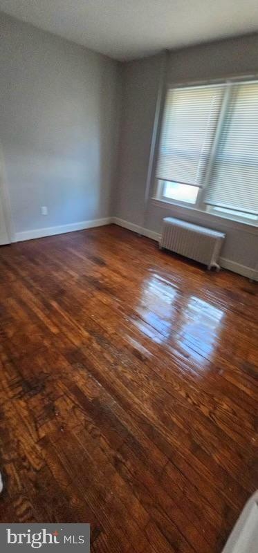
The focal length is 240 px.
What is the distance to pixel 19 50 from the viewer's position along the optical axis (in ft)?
8.94

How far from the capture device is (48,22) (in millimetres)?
2633

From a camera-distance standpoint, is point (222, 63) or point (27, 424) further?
point (222, 63)

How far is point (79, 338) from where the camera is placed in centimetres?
187

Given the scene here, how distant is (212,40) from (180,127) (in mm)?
875

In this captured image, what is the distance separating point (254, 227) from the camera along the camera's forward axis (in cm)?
288

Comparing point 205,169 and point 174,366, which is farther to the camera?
point 205,169

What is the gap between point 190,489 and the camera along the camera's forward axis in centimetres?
109

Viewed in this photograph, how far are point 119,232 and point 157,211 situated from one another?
2.57ft

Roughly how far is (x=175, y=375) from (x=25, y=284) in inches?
67.2

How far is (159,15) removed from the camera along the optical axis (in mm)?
2318

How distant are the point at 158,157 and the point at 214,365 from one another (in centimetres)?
310

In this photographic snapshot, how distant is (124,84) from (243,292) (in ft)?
11.9

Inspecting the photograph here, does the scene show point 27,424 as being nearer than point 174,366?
Yes

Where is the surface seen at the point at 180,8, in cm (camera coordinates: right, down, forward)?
(46, -239, 216)

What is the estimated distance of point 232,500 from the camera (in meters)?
1.07

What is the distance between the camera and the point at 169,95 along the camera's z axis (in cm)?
330

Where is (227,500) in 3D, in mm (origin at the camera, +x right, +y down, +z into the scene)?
(432, 988, 1068)

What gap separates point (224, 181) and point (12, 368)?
3.01 metres

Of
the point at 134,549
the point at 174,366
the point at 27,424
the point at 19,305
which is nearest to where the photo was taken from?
the point at 134,549

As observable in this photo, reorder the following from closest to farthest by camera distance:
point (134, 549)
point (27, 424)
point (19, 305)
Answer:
1. point (134, 549)
2. point (27, 424)
3. point (19, 305)

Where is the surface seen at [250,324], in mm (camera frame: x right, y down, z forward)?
(1133, 447, 2260)

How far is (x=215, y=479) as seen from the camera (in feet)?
3.73
